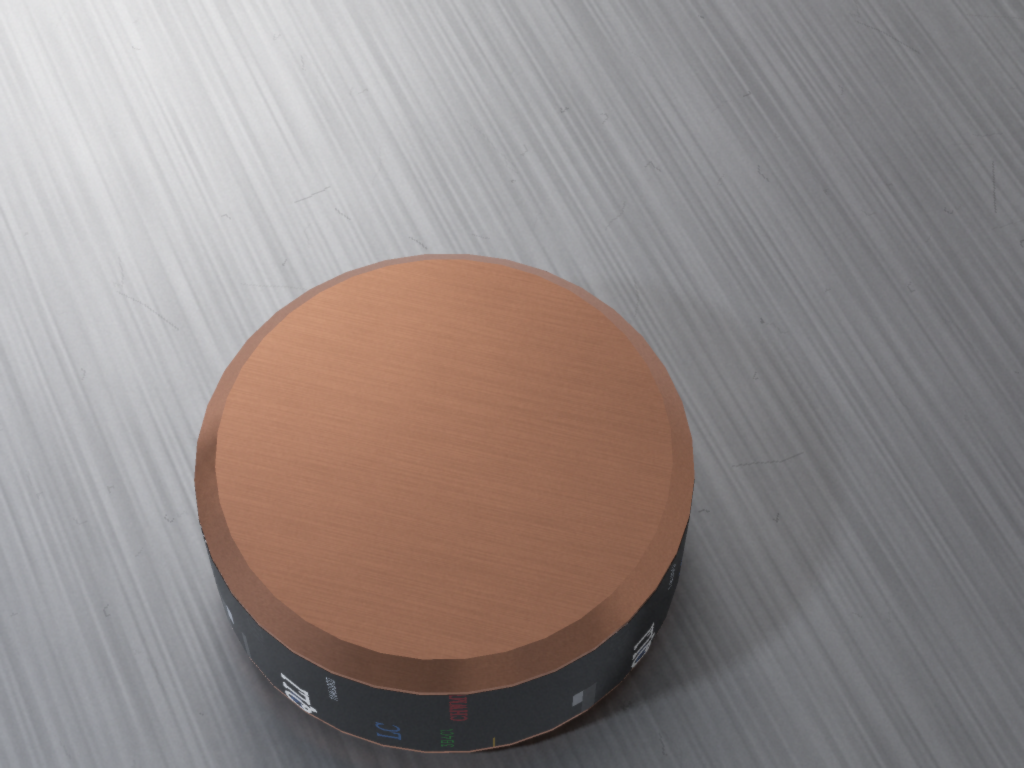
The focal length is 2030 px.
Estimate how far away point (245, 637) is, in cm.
34.6
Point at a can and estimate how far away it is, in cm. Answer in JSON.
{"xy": [445, 500], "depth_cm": 33.6}
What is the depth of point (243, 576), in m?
0.331
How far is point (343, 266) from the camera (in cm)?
40.3
